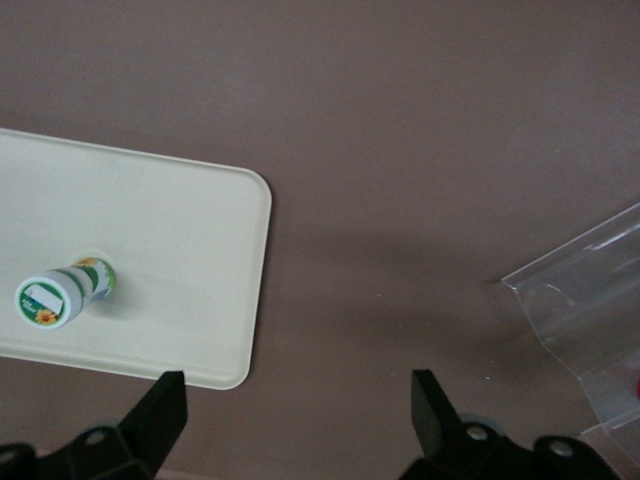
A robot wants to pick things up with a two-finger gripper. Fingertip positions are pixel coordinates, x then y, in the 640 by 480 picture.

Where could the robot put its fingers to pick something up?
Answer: [[43, 260], [84, 323]]

